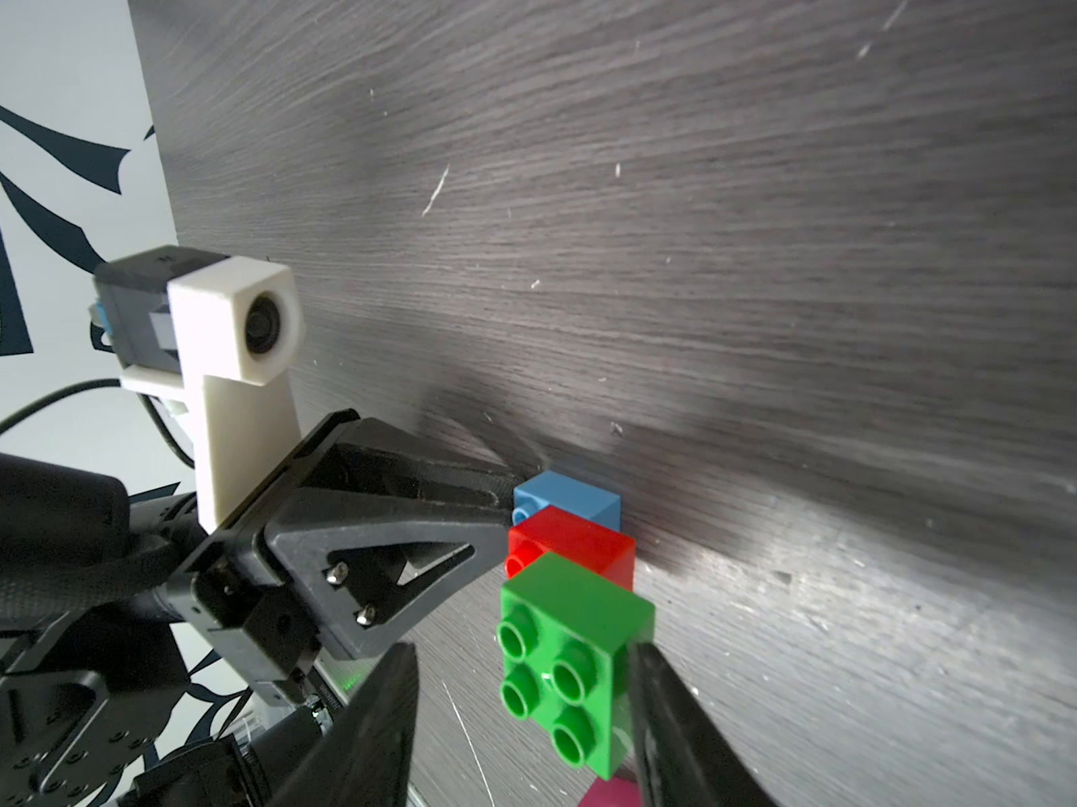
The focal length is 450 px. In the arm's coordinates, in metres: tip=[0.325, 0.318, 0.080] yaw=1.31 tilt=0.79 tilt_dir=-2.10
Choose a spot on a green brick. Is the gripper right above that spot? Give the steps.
Green brick: at (571, 626)
Where the gripper would land: (563, 643)
Gap right in the picture ~ 0.001 m
Gap up in the picture ~ 0.003 m
Picture right, in the arm's axes = (cos(yaw), sin(yaw)) = (cos(1.31), sin(1.31)) = (0.258, 0.966)
Picture up, in the arm's axes = (-sin(yaw), cos(yaw)) = (-0.966, 0.258)
Move = gap right * picture right + gap up * picture up = 0.001 * (0.258, 0.966) + 0.003 * (-0.966, 0.258) = (-0.003, 0.002) m
Target = tip + move = (0.325, 0.318) + (-0.003, 0.002) = (0.322, 0.320) m
Distance to move = sqrt((-0.003)**2 + 0.002**2) = 0.004 m
Lined up (within 0.02 m)? 0.004 < 0.02, so yes
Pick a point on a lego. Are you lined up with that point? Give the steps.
Lego: at (530, 542)
Where the gripper would land: (563, 643)
Gap right in the picture ~ -0.030 m
Gap up in the picture ~ 0.002 m
Picture right, in the arm's axes = (cos(yaw), sin(yaw)) = (cos(1.31), sin(1.31)) = (0.258, 0.966)
Picture up, in the arm's axes = (-sin(yaw), cos(yaw)) = (-0.966, 0.258)
Move = gap right * picture right + gap up * picture up = -0.030 * (0.258, 0.966) + 0.002 * (-0.966, 0.258) = (-0.010, -0.028) m
Target = tip + move = (0.325, 0.318) + (-0.010, -0.028) = (0.315, 0.290) m
Distance to move = sqrt((-0.010)**2 + (-0.028)**2) = 0.030 m
Lined up (within 0.02 m)? 0.030 >= 0.02, so no
